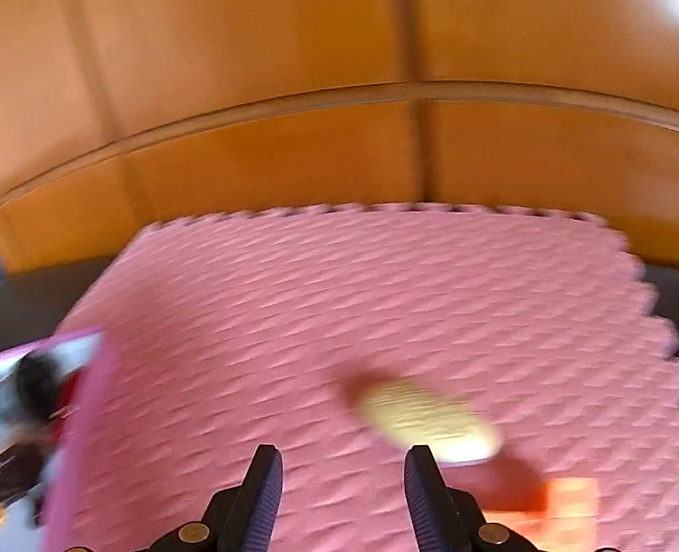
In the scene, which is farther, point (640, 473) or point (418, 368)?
point (418, 368)

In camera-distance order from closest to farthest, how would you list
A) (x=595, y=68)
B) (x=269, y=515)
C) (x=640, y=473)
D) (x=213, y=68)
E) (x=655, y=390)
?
(x=269, y=515)
(x=640, y=473)
(x=655, y=390)
(x=595, y=68)
(x=213, y=68)

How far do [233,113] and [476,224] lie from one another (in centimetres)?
29.0

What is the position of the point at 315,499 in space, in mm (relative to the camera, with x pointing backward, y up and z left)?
(-192, -118, 13)

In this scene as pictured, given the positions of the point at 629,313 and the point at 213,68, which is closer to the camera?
the point at 629,313

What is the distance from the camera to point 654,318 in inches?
10.12

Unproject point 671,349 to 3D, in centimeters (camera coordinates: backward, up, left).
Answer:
(-23.3, -4.3, -25.7)

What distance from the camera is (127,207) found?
0.528 meters

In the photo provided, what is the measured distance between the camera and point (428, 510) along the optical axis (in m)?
0.082

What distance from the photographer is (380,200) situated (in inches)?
17.96

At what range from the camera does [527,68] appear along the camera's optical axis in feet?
1.076

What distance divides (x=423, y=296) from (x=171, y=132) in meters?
0.365

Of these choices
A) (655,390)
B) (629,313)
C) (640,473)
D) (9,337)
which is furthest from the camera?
(9,337)

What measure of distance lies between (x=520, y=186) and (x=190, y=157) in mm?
383

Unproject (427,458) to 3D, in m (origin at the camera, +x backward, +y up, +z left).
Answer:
(-0.103, -0.050, -0.025)

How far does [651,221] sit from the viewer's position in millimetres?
373

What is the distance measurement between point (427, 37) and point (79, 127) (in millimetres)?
455

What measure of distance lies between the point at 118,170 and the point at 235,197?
0.182 metres

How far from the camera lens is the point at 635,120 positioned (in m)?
0.319

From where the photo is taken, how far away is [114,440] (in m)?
0.238

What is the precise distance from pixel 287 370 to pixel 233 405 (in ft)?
0.145

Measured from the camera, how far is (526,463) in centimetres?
18.9

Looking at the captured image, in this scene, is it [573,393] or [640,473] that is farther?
[573,393]
